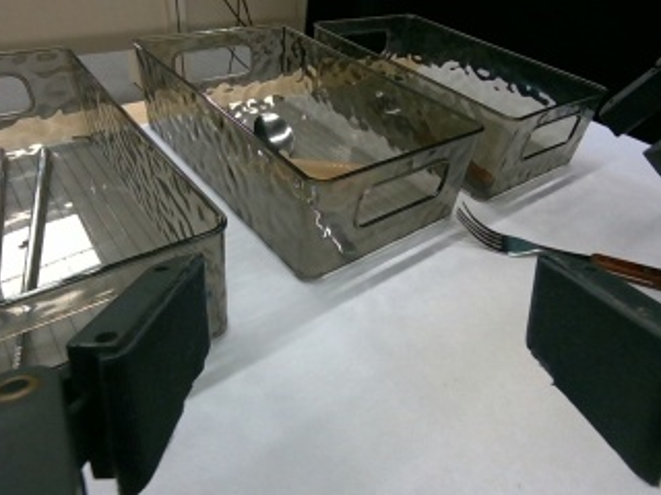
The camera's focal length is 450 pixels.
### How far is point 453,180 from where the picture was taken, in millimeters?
325 mm

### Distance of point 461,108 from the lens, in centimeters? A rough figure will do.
36 cm

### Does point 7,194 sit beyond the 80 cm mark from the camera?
no

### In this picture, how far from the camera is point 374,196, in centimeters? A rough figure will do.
37 cm

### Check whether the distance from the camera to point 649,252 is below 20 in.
yes

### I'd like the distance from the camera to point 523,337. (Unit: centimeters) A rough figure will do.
27 cm

